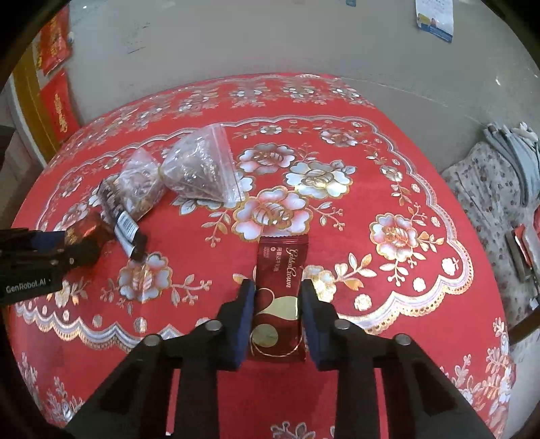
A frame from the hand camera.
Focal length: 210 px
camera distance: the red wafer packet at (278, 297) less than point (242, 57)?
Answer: Yes.
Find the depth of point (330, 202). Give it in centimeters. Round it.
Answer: Around 17cm.
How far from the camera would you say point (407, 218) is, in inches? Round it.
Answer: Around 6in.
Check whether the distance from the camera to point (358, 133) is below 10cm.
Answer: No.
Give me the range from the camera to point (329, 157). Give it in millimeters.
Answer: Around 207mm.
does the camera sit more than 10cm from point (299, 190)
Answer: Yes.
